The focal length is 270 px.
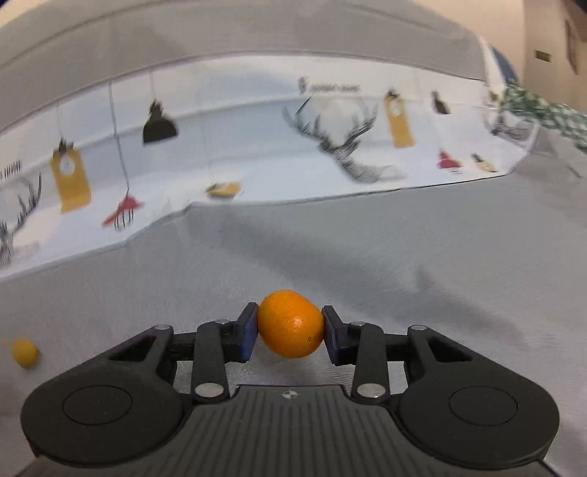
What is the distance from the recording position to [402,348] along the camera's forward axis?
0.087 metres

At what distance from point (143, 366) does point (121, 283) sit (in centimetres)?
19.9

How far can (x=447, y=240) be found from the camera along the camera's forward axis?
27.6 cm

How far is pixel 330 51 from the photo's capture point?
1.321ft

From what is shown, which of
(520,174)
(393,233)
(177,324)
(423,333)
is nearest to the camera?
(423,333)

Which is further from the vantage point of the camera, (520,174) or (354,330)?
(520,174)

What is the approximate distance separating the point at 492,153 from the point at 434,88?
0.239 m

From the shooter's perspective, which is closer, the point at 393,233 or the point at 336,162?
the point at 393,233

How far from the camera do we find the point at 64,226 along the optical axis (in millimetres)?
301

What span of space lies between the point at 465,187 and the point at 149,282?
50.8 centimetres

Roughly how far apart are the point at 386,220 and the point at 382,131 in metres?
0.257

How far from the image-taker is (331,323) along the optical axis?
0.108 m

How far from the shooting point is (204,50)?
32.7 centimetres

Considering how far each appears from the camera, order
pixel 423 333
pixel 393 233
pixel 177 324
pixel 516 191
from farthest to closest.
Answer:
pixel 516 191, pixel 393 233, pixel 177 324, pixel 423 333

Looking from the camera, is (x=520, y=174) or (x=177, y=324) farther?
(x=520, y=174)

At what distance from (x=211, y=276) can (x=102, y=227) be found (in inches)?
7.82

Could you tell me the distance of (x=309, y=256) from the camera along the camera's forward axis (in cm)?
24.9

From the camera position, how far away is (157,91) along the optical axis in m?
0.327

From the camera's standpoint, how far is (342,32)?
399 mm

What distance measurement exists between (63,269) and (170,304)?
17.0 centimetres

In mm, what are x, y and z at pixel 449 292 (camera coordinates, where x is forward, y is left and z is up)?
(200, -132, -38)

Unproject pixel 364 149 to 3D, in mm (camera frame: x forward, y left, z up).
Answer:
(469, -133, 177)

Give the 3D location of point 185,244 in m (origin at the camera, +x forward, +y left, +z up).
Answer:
(0.261, 0.106, 0.002)
